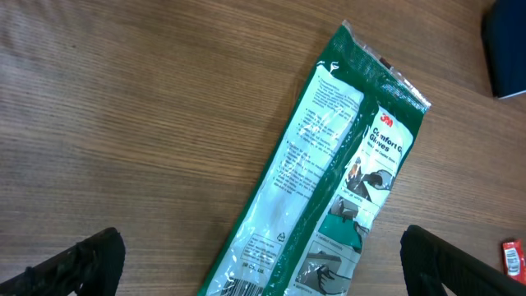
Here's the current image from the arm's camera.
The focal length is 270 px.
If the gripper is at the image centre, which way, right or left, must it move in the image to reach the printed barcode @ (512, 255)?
Right.

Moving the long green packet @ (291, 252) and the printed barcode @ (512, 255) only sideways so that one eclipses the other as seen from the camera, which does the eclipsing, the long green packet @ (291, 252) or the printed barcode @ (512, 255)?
The long green packet.

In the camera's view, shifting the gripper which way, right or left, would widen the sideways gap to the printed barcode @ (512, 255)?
Left.

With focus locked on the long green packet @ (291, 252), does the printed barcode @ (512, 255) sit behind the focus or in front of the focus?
Behind the focus.

